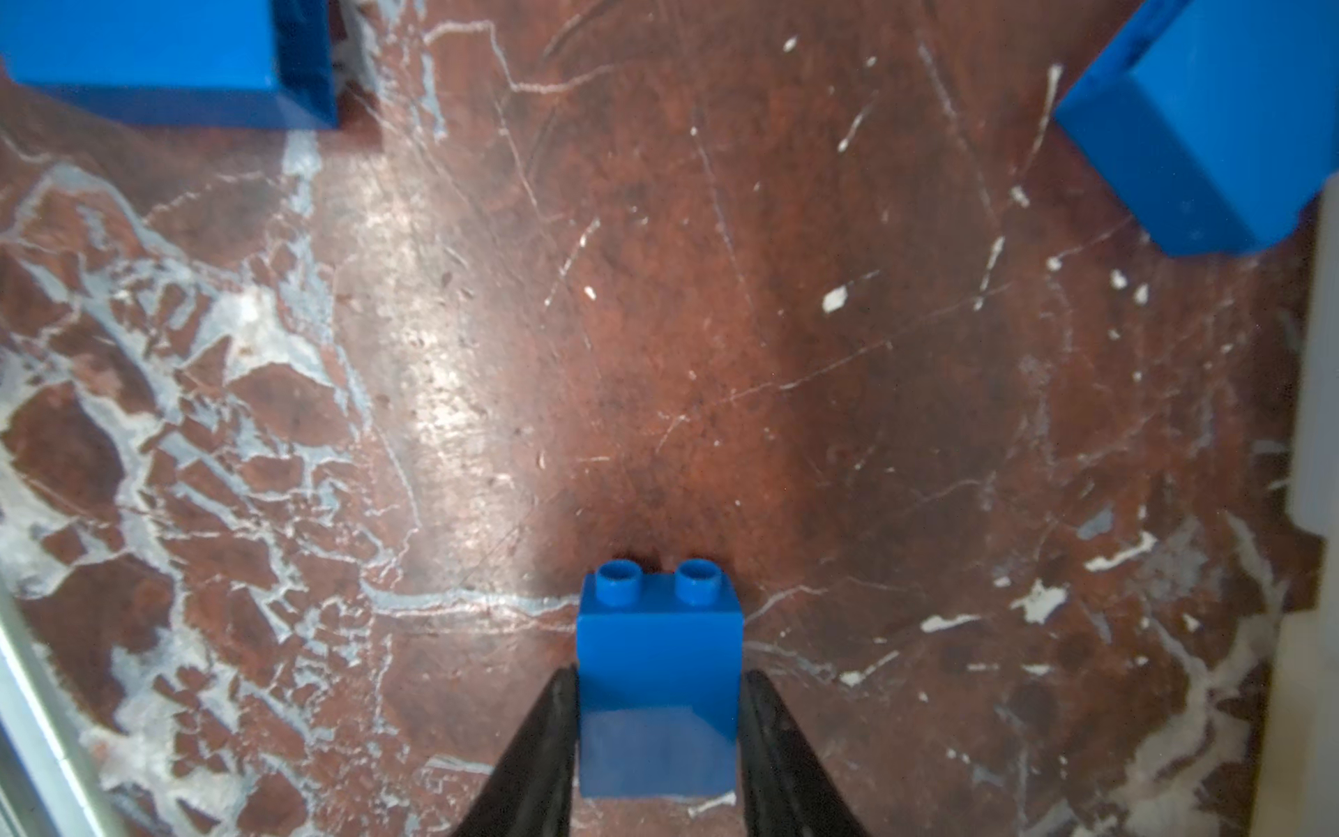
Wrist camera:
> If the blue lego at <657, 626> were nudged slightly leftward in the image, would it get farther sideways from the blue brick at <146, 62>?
No.
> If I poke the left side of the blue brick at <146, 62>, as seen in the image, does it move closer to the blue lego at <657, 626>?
Yes.
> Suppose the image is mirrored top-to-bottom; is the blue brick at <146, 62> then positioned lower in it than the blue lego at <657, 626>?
Yes.
